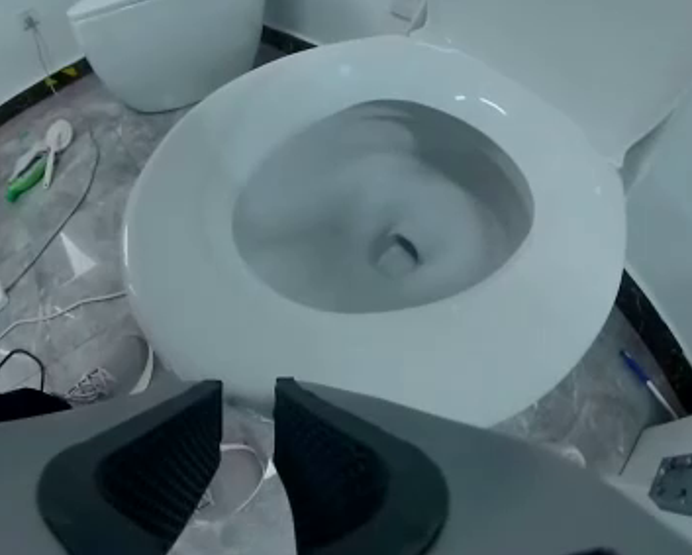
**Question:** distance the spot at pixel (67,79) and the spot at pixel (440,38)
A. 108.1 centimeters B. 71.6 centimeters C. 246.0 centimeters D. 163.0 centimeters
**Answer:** D.

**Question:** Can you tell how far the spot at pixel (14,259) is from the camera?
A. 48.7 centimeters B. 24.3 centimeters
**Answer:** A.

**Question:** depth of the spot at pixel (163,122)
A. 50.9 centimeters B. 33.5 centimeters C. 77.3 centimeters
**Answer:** C.

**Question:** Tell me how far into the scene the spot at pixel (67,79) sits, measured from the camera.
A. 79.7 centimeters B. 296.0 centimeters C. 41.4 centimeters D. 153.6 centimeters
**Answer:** A.

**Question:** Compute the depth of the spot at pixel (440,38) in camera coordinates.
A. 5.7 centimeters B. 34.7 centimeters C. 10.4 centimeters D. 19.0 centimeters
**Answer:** B.

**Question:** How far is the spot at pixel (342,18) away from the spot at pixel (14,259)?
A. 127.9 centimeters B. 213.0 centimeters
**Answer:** A.

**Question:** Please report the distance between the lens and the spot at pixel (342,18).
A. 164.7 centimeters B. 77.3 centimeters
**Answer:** B.

